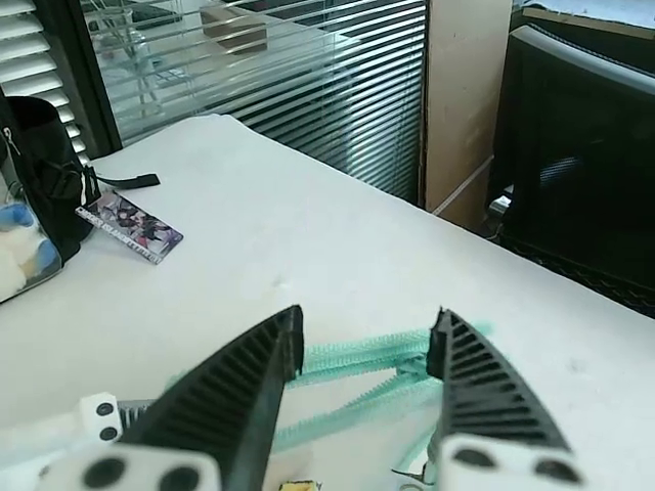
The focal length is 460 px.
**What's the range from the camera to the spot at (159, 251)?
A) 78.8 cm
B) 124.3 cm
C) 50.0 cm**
C

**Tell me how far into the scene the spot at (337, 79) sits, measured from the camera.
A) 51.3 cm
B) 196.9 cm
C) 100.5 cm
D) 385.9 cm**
C

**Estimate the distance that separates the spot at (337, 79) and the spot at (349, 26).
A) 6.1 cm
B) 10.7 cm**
B

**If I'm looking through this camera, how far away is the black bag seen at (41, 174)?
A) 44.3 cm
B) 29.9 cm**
A

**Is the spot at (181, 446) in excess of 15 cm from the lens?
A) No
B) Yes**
A

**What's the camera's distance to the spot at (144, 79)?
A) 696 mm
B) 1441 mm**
A

